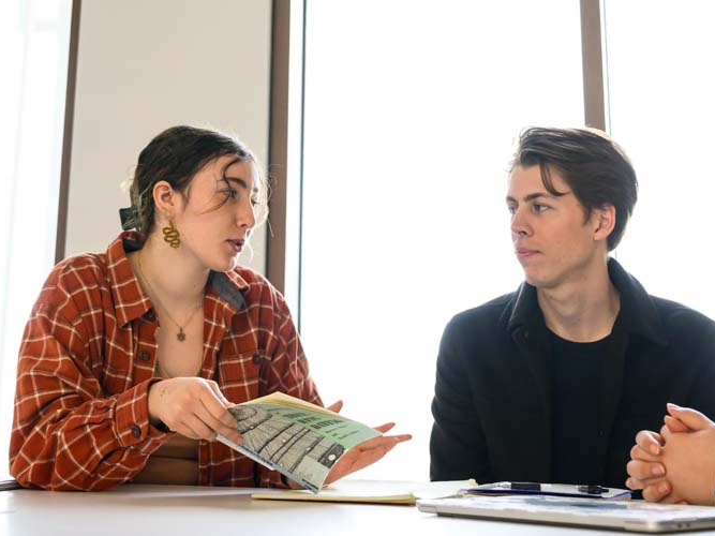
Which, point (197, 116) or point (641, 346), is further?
point (197, 116)

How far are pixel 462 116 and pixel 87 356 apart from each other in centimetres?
205

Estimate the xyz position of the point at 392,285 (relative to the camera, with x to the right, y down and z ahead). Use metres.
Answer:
(0.14, 0.07, 3.43)

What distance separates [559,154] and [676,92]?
1.31 m

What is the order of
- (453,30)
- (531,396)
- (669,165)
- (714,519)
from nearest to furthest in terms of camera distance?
(714,519) → (531,396) → (669,165) → (453,30)

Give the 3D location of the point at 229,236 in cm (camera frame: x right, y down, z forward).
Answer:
(-25, -6, 187)

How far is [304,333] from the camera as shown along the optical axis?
11.3ft

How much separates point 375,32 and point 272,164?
2.29 feet

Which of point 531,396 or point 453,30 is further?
point 453,30

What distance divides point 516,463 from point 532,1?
2.12 metres

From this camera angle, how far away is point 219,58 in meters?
3.54

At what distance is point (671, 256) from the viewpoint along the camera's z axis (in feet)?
9.53

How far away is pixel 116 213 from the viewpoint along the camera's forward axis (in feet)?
11.4

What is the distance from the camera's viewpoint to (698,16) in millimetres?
3004

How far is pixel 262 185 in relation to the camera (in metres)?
2.07

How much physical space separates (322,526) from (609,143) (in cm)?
136

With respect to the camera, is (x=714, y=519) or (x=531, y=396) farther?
(x=531, y=396)

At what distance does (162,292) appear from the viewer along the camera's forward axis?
1891 mm

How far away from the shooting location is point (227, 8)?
11.7 ft

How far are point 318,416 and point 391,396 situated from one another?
2.08m

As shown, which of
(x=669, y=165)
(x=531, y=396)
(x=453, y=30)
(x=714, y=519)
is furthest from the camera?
(x=453, y=30)

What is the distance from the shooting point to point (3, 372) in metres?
3.73

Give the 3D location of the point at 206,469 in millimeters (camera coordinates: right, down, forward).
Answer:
(-286, 389, 1813)
